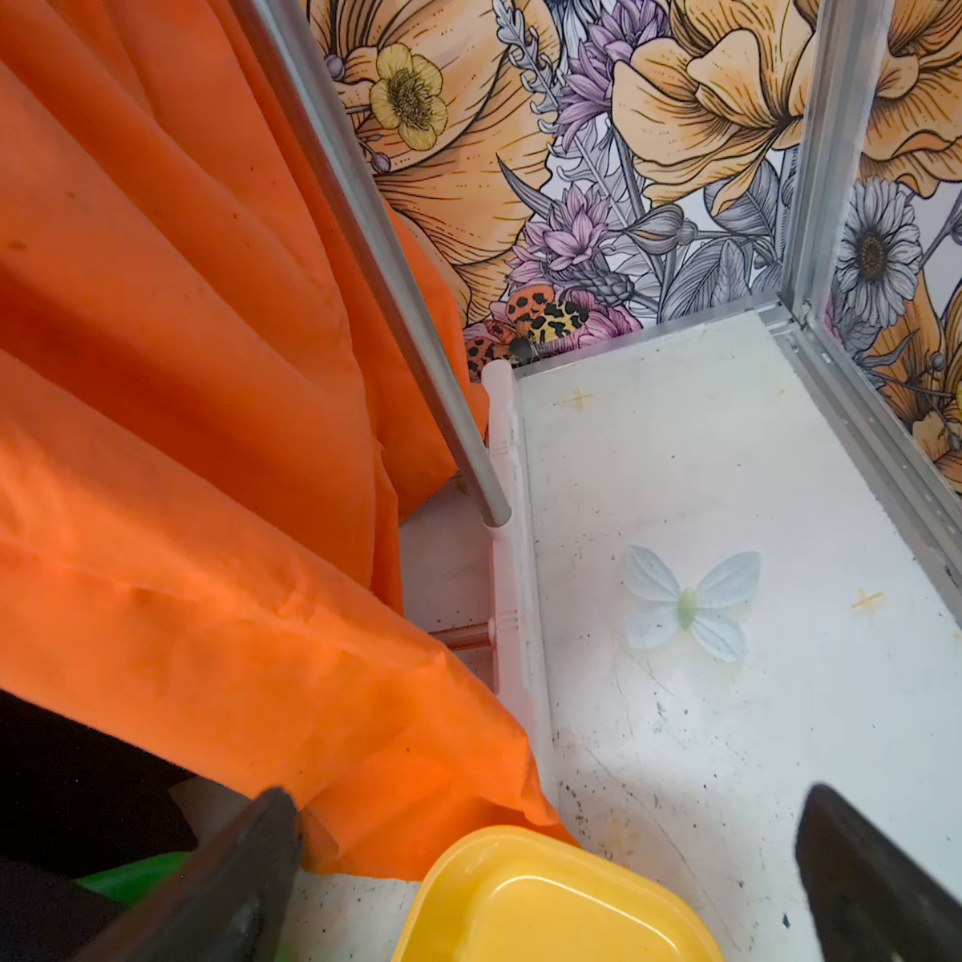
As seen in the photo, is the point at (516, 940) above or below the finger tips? Below
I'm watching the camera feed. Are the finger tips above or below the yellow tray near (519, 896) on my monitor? Above
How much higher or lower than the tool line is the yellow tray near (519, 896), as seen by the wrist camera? Down: 25.1 cm
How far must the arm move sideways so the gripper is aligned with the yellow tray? Left: 1.7 cm
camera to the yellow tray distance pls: 32.1 cm
